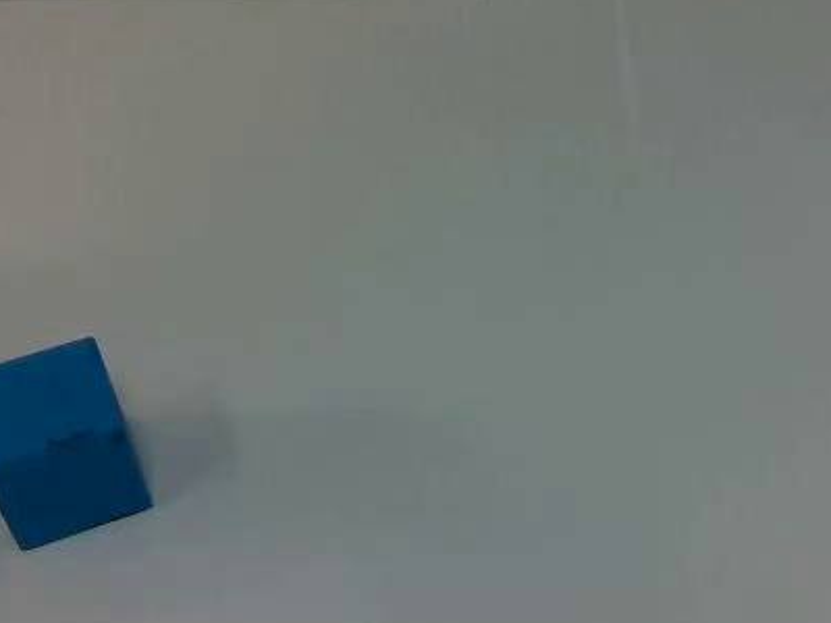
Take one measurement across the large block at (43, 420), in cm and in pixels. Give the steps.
Real size ≈ 6.8 cm
Endpoints: (21, 356), (82, 532)
Size in pixels = √((82 − 21)² + (532 − 356)²) = 186 px
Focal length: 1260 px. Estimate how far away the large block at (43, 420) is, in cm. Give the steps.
Distance from the camera = focal length × real size / size in pixels = 1260 × 6.8 / 186 = 46.1 cm
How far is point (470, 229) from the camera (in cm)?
58.1
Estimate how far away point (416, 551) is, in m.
0.464
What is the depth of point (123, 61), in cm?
67.3
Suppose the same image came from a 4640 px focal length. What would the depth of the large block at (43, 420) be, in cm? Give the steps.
Distance from the camera = focal length × real size / size in pixels = 4640 × 6.8 / 186 = 169.6 cm
